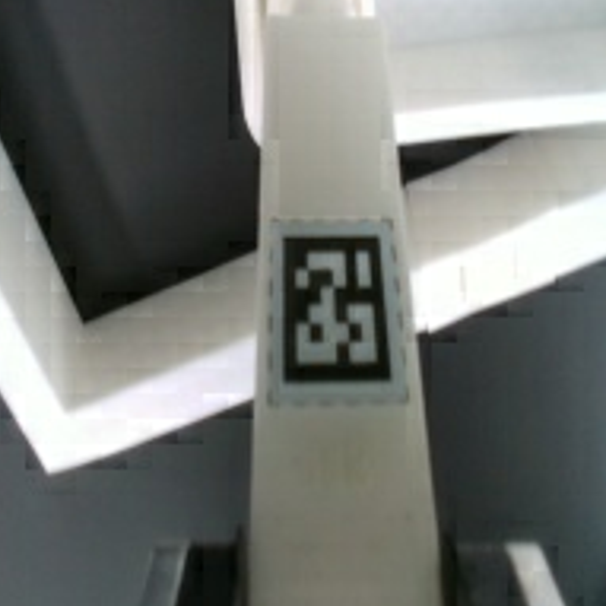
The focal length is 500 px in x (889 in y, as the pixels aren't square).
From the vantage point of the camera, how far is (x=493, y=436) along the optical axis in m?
0.285

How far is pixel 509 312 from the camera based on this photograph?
0.809 feet

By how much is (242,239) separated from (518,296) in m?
0.134

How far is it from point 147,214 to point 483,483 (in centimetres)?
21.4

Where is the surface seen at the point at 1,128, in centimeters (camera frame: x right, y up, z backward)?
(-11.5, 3.7, -19.3)

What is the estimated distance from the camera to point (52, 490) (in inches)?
11.02

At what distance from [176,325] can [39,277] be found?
0.055 m

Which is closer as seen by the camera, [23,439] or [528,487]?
[23,439]

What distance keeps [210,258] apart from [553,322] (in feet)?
0.558

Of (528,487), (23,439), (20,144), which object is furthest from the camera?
(528,487)

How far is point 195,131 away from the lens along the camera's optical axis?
0.198 m

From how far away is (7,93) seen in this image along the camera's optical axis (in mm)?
188

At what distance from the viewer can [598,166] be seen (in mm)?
183

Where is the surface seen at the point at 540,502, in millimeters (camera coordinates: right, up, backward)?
(150, -71, -314)

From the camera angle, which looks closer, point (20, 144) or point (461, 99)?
point (461, 99)

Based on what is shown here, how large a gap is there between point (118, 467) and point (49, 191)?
4.07 inches

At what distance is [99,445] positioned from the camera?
0.221 meters

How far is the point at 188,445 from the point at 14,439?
8.8 centimetres

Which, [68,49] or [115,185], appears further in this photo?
[115,185]

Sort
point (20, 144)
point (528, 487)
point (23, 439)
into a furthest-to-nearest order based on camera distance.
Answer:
point (528, 487), point (23, 439), point (20, 144)

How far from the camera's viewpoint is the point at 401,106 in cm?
17.0

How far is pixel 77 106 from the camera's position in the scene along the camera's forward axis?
19.2 cm

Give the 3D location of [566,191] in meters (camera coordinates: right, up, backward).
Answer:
(0.097, 0.023, -0.185)
